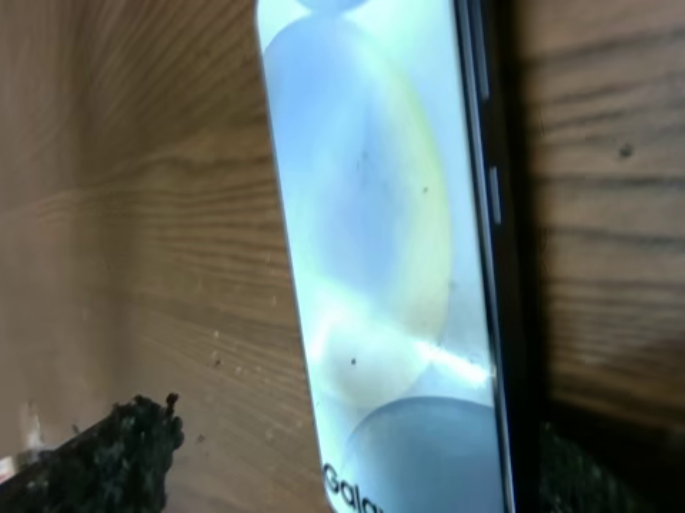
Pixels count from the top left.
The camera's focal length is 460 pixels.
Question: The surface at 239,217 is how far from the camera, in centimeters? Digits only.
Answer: 16.9

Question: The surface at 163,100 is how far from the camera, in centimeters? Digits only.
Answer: 19.7

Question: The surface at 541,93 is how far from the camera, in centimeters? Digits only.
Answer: 8.3

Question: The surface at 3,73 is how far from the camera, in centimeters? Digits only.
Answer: 44.3

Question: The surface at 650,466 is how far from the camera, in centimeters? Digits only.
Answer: 8.1

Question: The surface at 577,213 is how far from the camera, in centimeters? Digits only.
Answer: 8.3

